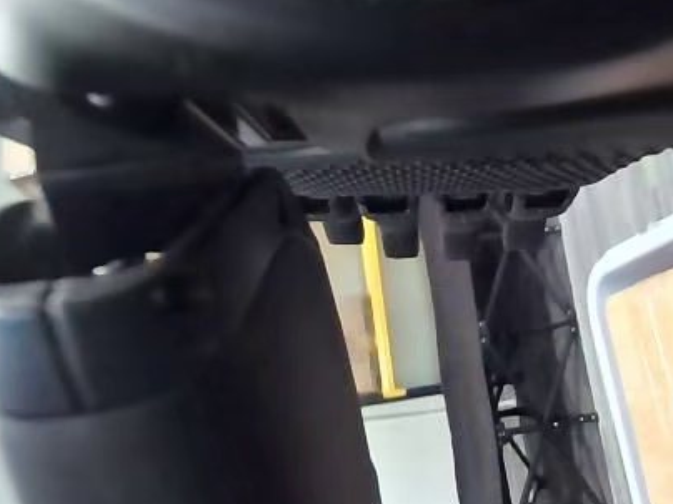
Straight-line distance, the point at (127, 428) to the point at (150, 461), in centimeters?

0.4 centimeters

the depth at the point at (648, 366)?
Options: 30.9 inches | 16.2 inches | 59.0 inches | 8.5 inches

16.2 inches

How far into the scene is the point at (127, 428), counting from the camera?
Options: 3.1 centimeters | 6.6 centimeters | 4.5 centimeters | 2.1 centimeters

4.5 centimeters

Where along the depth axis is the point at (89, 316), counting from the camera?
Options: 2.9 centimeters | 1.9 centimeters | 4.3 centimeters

4.3 centimeters

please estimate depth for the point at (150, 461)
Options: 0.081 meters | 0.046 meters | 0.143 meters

0.046 meters

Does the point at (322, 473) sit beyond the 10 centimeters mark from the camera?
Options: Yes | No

No

